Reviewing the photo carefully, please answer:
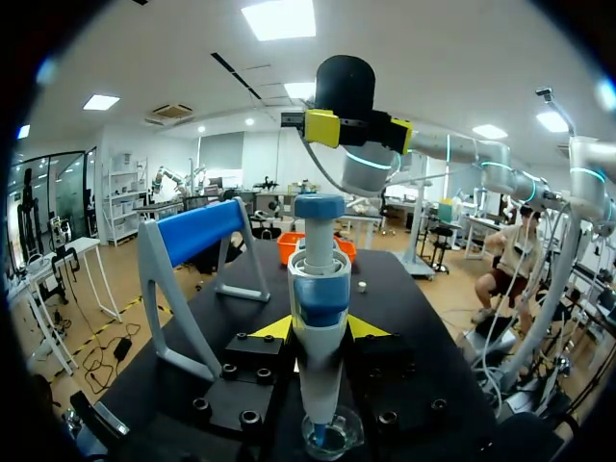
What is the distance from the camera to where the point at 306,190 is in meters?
4.245

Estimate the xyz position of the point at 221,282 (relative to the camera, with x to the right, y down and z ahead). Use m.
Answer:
(-0.273, 0.121, 0.532)

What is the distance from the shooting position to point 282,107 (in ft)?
11.222

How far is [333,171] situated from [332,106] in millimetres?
5352

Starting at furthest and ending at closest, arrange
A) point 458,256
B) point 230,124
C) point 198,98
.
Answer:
1. point 230,124
2. point 458,256
3. point 198,98

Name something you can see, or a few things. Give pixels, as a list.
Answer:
- pipette (320,279)

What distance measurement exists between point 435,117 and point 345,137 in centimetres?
436.0

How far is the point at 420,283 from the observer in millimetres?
2240

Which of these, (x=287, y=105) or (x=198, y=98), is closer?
(x=198, y=98)

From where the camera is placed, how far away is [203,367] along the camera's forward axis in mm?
272

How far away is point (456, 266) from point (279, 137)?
5.261 m

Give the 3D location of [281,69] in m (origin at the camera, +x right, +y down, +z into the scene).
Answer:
(-0.483, -2.302, 2.010)

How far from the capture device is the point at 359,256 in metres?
0.900

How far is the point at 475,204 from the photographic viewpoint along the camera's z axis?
388.4cm

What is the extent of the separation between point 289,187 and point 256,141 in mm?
2173

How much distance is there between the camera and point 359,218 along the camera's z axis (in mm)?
2024

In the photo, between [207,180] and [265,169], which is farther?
[265,169]

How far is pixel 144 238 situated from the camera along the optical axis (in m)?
0.187
